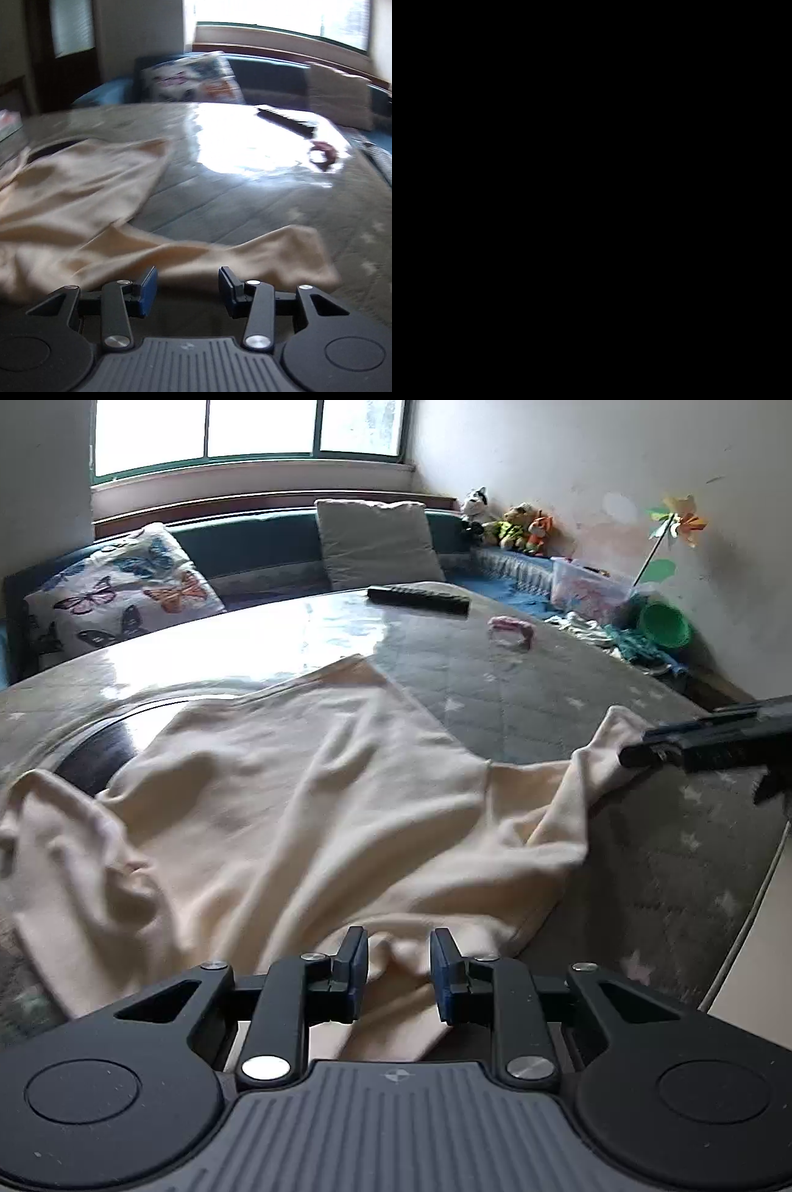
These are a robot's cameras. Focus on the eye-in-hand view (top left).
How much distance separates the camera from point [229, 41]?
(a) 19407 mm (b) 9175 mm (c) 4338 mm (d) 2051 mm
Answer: d
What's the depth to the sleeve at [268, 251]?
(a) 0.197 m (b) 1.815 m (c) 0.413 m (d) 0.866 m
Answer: a
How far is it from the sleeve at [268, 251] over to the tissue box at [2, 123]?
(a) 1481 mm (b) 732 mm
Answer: b
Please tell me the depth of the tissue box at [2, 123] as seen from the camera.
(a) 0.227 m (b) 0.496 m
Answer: b
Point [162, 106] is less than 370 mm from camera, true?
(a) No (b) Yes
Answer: a
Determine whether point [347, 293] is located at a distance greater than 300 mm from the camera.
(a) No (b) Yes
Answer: a
